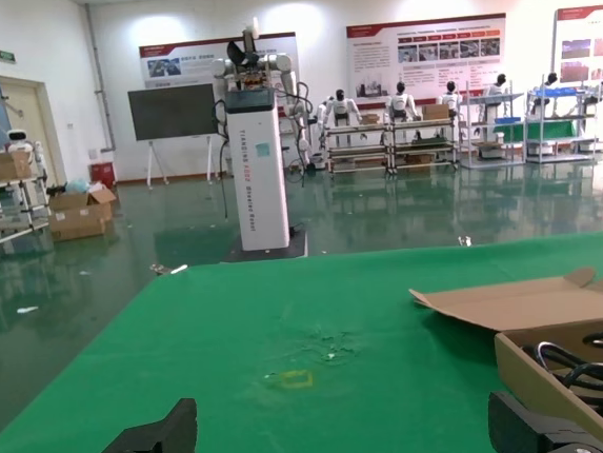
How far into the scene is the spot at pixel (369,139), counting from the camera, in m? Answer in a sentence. The spot at pixel (369,139) appears at a camera distance of 5.985 meters.
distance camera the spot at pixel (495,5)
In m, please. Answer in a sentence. The spot at pixel (495,5) sits 6.149 meters from the camera.
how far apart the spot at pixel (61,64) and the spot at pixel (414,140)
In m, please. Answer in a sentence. The distance of the spot at pixel (61,64) from the spot at pixel (414,140) is about 5.303 meters.
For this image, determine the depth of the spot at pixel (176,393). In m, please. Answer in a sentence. The spot at pixel (176,393) sits 0.513 meters from the camera.
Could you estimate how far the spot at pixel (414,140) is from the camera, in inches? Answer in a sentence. The spot at pixel (414,140) lies at roughly 229.7 inches from the camera.
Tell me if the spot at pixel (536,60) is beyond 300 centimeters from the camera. yes
